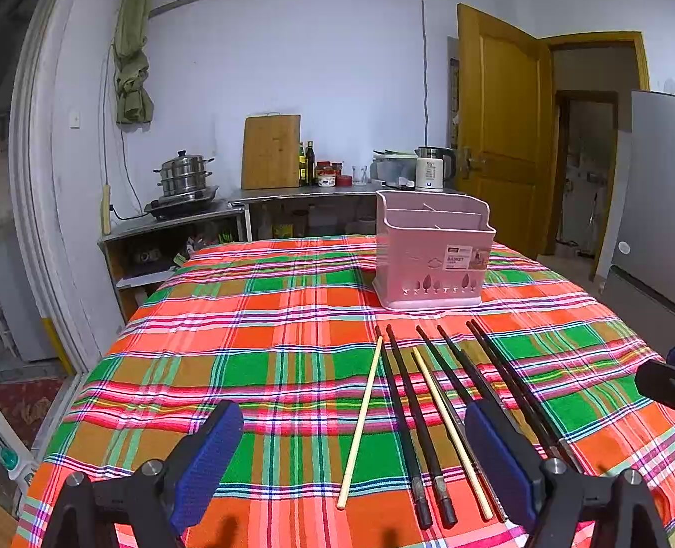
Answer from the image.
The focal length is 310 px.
Is point (165, 191) less than 0.55 metres away from where the picture was taken?
a) No
b) Yes
a)
Is point (472, 175) less than 1 metre away from where the picture was taken?
a) No
b) Yes
a)
Is point (441, 174) less than 0.6 metres away from where the picture was taken?
a) No
b) Yes
a)
Is point (448, 393) less than 0.1 metres away from where the picture was taken?
a) No
b) Yes
a)
Is point (353, 178) less than 3 metres away from where the picture was taken?
a) No
b) Yes
b)
Is point (287, 352) less than 0.1 metres away from where the picture was taken?
a) Yes
b) No
b)
Range to point (344, 259)?
a) 3.64 metres
b) 1.91 metres
c) 0.53 metres
d) 1.00 metres
c)
Please estimate how far point (287, 352) lies from point (344, 259).
a) 0.25 metres
b) 0.47 metres
c) 0.14 metres
a)
